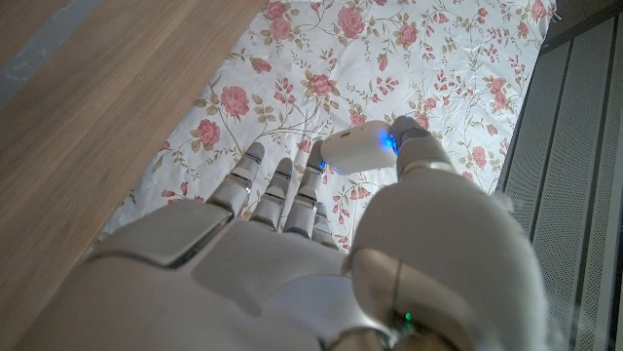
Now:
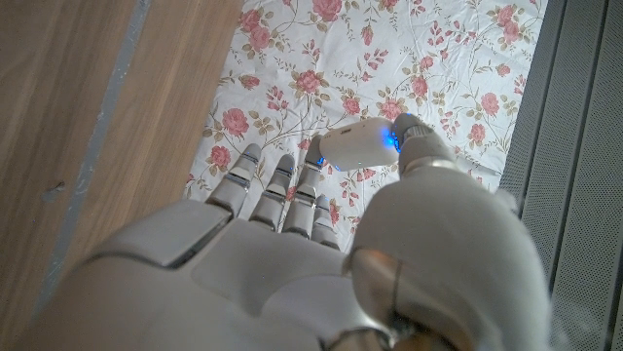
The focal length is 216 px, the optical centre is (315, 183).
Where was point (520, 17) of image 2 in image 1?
[507, 90]
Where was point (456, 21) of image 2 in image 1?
[458, 76]
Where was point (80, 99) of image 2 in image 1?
out of view
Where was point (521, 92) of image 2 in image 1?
[504, 153]
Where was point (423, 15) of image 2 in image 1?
[433, 62]
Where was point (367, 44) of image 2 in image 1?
[381, 70]
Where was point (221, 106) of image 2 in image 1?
[223, 80]
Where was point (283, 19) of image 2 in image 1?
[308, 20]
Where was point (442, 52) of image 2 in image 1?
[444, 98]
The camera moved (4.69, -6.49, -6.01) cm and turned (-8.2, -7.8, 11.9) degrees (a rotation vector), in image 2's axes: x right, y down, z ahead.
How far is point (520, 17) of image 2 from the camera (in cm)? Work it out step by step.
Same point in image 1: (507, 90)
Lens distortion: small, but non-square pixels can throw off triangulation
Depth by eye ≈ 64.5 cm
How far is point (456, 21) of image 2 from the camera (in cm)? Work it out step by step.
Same point in image 1: (458, 76)
Lens distortion: small, but non-square pixels can throw off triangulation
Depth by eye ≈ 62.1 cm
